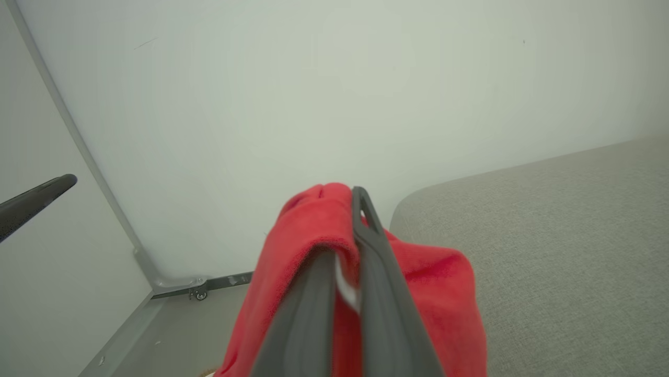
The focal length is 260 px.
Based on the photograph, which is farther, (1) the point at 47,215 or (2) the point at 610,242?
(1) the point at 47,215

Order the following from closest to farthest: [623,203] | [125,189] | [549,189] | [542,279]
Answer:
[542,279], [623,203], [549,189], [125,189]

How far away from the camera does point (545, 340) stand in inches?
9.16

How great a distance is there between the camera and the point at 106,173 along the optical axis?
885 millimetres

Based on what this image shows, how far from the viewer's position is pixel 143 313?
3.066 ft

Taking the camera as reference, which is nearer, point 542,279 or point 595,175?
point 542,279

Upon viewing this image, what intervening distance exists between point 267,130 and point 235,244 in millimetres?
453

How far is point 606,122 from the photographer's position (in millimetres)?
703

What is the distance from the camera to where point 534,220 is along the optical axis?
0.362 meters

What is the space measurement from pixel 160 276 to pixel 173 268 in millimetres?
58

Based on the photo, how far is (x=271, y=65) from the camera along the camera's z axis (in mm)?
708

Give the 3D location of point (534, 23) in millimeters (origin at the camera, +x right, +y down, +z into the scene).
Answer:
(493, -461, 616)

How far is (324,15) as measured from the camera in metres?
0.647

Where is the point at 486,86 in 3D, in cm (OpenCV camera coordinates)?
(40.8, -33.2, 69.0)

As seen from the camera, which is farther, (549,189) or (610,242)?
(549,189)

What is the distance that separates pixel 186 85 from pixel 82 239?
579mm

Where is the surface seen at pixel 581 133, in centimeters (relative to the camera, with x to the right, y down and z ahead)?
(71.4, -21.8, 72.4)

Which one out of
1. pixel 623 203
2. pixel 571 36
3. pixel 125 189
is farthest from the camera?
pixel 125 189

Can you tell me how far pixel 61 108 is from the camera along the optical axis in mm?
785

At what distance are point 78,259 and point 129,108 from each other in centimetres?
48.9

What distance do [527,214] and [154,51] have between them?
97.2 cm

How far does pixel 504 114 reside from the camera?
2.363 feet

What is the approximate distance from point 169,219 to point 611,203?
3.813 feet
